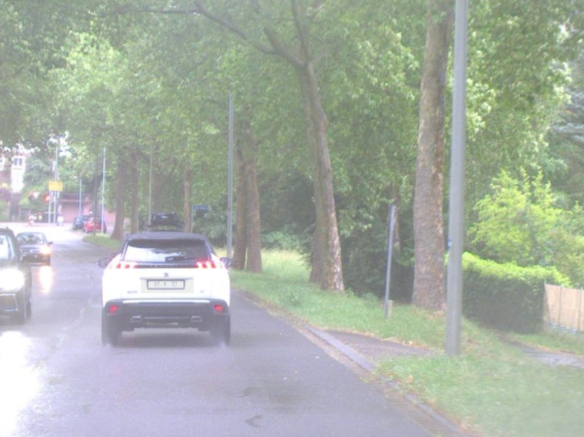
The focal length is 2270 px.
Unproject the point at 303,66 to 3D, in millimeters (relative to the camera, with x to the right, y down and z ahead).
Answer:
(277, -3834, 57489)

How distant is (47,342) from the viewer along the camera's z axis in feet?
101

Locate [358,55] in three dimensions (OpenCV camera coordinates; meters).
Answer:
(1.43, -3.53, 49.28)

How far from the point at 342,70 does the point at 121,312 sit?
2511 cm

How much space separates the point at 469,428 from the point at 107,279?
1318 cm

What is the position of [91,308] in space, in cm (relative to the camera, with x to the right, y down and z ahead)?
(-263, 118, 2975)

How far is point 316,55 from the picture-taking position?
5302cm

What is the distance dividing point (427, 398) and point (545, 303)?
141ft

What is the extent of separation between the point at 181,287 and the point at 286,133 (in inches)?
1699

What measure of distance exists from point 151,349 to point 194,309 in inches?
30.2

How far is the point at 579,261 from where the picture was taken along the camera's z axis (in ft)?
239

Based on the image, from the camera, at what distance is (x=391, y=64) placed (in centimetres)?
4907

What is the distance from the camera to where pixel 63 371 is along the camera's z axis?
24815mm

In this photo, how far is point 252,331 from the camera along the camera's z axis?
29558 mm

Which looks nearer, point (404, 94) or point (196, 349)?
point (196, 349)

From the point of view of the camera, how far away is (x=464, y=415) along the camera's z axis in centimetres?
1856

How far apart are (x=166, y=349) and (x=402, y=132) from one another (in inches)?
1379

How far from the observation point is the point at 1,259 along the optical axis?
123 ft

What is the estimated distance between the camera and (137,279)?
97.9 feet
